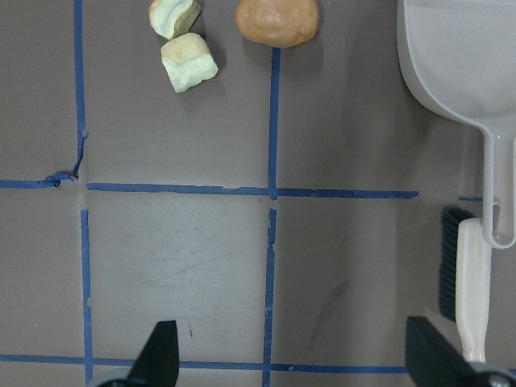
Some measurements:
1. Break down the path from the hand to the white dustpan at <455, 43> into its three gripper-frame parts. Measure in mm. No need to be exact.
Right: 221 millimeters / up: 206 millimeters / forward: 317 millimeters
